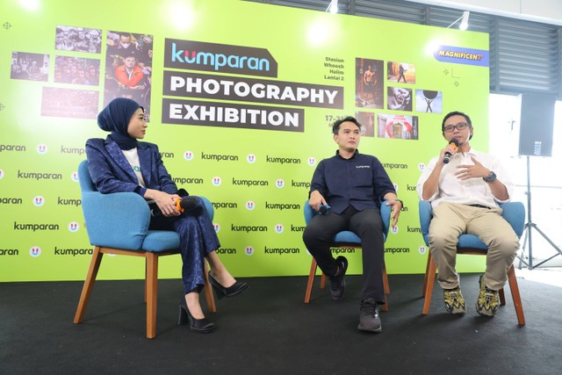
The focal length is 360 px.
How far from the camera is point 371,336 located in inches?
68.4

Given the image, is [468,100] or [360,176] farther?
[468,100]

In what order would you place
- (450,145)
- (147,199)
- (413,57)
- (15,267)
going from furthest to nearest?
(413,57)
(15,267)
(450,145)
(147,199)

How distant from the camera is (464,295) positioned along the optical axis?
2.63m

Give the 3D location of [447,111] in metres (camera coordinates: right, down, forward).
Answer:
(1.68, -0.76, 3.61)

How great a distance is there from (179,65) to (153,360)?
2.47 meters

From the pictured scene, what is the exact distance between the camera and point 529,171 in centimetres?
411

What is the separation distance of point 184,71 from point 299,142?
1.19m

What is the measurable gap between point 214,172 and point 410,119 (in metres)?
1.98

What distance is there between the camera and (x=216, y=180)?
312cm

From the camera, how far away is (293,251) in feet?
10.6

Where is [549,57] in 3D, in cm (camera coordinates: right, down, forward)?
(361, -175, 481)

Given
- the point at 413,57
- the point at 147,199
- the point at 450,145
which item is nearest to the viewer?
the point at 147,199

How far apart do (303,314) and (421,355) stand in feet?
2.43

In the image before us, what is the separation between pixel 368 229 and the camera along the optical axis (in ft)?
6.89

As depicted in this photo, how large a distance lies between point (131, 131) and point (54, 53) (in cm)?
153

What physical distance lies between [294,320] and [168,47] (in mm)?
2496

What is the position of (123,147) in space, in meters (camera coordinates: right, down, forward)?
(-0.92, -0.24, 2.08)

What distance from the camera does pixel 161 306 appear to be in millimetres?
2195

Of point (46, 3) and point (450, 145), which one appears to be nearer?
point (450, 145)

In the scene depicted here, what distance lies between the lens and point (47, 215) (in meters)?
2.85

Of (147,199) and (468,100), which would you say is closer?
(147,199)

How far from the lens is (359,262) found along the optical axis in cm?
333
